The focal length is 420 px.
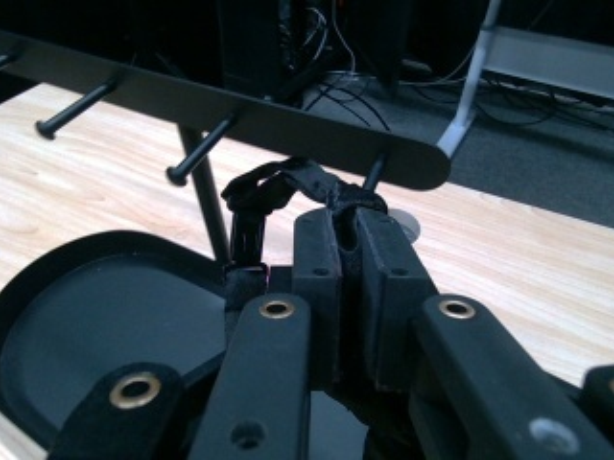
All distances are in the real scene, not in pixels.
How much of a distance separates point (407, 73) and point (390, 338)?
6.729ft

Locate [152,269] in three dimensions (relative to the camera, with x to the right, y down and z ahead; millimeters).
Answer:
(-129, 33, 350)

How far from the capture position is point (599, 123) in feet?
5.380

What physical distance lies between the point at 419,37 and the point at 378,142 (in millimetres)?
2009

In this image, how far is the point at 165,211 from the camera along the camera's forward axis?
0.405m

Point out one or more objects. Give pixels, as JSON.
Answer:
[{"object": "strap", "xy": [273, 192]}]

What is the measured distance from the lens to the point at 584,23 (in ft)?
4.700

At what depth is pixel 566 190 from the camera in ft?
4.493

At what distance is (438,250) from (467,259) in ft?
0.081

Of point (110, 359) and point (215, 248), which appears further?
point (110, 359)

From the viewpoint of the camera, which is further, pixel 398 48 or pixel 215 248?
pixel 398 48

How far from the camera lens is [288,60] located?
165.4 centimetres

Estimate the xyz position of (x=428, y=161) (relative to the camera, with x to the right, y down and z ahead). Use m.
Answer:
(0.045, -0.025, 0.154)

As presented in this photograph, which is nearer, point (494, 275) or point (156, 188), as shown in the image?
point (494, 275)

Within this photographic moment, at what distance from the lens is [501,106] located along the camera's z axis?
5.686ft

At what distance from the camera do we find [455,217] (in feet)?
1.281

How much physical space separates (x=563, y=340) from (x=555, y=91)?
1.788m

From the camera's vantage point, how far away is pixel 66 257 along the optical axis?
341 millimetres
